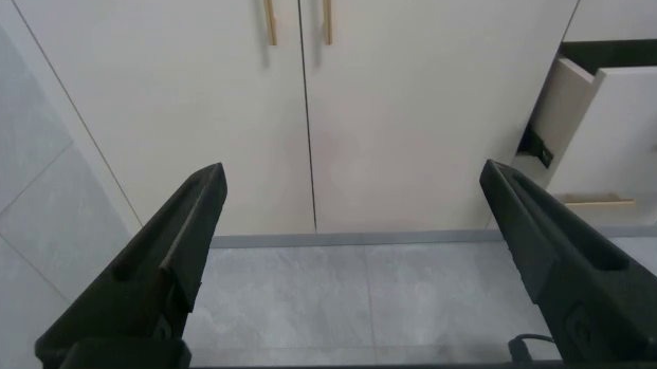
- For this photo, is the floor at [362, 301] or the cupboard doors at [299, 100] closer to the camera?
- Closer: the cupboard doors
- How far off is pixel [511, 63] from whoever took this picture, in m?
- 0.574 m from the camera.
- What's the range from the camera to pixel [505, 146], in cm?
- I'd say 68.5 cm.
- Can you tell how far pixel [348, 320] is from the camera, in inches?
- Somewhere near 31.8 in.
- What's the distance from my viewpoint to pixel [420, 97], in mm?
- Approximately 610 mm.
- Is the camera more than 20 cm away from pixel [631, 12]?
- Yep.
